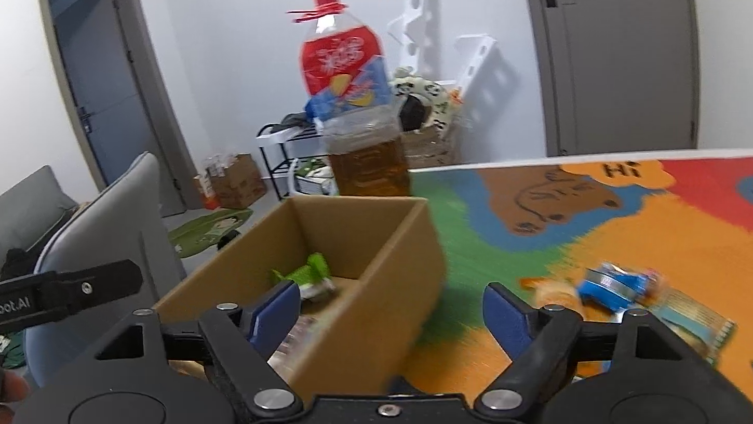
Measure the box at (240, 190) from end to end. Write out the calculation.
Real size: about 30.3 cm
Edges: (229, 165), (248, 206)
Size in pixels = sqrt((248 - 229)^2 + (206 - 165)^2) = 45 px
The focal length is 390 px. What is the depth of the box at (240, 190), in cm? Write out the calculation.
Depth = focal length * real size / size in pixels = 390 * 30.3 / 45 = 262.6 cm
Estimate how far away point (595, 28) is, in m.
1.515
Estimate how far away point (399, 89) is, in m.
1.627
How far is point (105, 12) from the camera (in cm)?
203.4
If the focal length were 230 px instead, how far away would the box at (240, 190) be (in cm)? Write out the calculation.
Depth = focal length * real size / size in pixels = 230 * 30.3 / 45 = 154.9 cm
